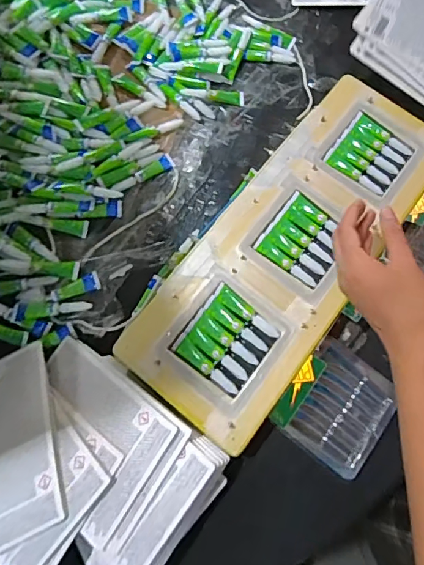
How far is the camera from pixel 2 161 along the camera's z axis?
594 millimetres

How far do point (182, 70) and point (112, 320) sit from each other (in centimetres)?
32.1

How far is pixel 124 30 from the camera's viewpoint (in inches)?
23.73

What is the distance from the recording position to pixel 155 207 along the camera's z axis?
579 mm

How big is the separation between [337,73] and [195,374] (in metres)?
0.430

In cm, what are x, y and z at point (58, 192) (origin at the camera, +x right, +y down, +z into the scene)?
(-17.3, -11.4, 57.2)

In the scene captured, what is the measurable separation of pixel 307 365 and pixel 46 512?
10.37 inches

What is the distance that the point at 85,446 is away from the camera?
50.6cm

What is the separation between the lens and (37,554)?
493 millimetres

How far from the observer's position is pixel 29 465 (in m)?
0.508

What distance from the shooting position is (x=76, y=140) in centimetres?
57.4

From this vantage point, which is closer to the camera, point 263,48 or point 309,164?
point 309,164

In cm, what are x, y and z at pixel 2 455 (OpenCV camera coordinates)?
(-18.4, 14.9, 51.8)

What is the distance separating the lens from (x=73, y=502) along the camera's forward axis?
0.491m

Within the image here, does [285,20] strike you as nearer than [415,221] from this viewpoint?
No

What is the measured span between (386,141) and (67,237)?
40.2 centimetres

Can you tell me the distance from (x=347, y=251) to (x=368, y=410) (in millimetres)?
210

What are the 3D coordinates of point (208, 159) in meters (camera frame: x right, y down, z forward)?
(-0.001, -0.162, 0.579)

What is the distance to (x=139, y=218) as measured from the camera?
57.9cm

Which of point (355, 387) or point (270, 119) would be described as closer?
point (355, 387)

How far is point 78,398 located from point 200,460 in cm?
14.1
